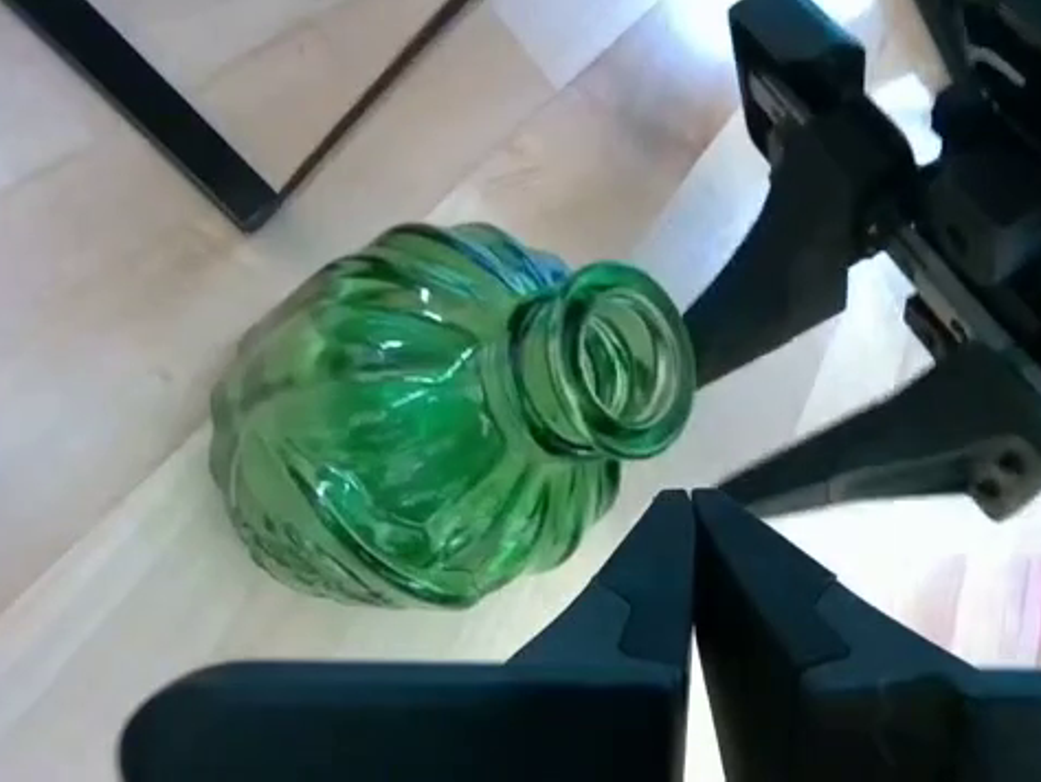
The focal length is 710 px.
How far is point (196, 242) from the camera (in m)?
0.13
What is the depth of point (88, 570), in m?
0.11
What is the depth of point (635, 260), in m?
0.21
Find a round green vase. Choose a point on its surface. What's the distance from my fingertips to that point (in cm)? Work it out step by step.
Where the fingertips would meet: at (685, 518), depth ≈ 11.0 cm
Round green vase: at (429, 420), depth ≈ 10.8 cm
Forward = object depth − fingertip depth = 10.8 − 11.0 = -0.2 cm
Right of the fingertips ≈ -3.9 cm
Down from the fingertips ≈ -1.5 cm
Distance = √(forward² + right² + down²) = √((-0.2)² + (-3.9)² + (-1.5)²) = 4.2 cm
